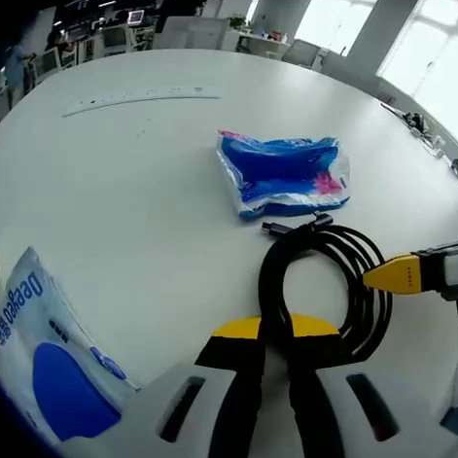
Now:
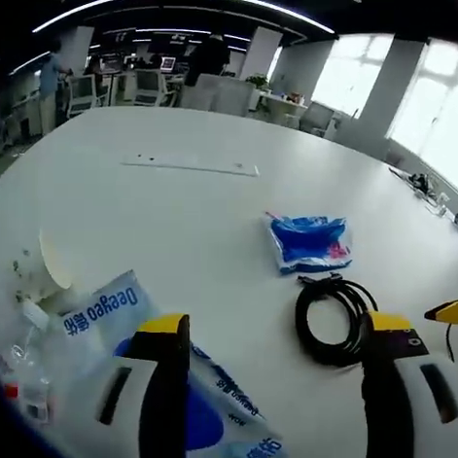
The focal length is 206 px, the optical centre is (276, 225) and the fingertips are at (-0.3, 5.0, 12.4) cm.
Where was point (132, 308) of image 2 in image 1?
[39, 300]
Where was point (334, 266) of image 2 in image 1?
[323, 207]
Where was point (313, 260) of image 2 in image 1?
[292, 197]
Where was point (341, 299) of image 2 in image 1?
[334, 256]
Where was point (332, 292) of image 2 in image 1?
[319, 245]
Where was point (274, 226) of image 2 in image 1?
[226, 147]
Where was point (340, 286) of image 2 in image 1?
[331, 235]
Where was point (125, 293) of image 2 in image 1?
[28, 281]
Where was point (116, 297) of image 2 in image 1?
[19, 290]
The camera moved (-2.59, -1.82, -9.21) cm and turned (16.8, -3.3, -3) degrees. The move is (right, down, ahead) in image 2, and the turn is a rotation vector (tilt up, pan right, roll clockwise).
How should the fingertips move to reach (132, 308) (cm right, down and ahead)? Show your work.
Match in image 1: (39, 300)
Lens distortion: too large to triangulate
Depth by eye ≈ 14.2 cm
Right of the camera ≈ -13.1 cm
Down from the camera ≈ 7.6 cm
Offset = (right, down, depth) − fingertips = (-13.1, 7.6, 14.2) − (-0.3, 5.0, 12.4) = (-12.8, 2.6, 1.8) cm
Between the fingers? no
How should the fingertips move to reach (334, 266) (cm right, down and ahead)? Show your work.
Match in image 1: (323, 207)
Lens distortion: small
Without the rotation = (323, 207) rotated by (-16.8, 3.3, 3) degrees = (336, 271)
Parallax in y = 271 − 266 = 5 px, too small to triangulate
Depth by eye ≈ 28.5 cm
Right of the camera ≈ 8.3 cm
Down from the camera ≈ 6.0 cm
Offset = (right, down, depth) − fingertips = (8.3, 6.0, 28.5) − (-0.3, 5.0, 12.4) = (8.6, 1.0, 16.1) cm
Between the fingers? no
